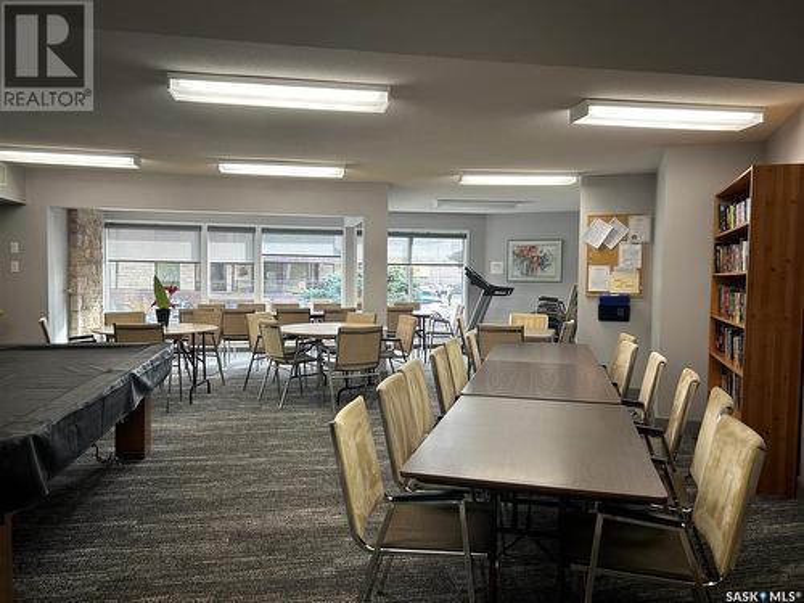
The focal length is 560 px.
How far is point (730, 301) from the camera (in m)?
4.133
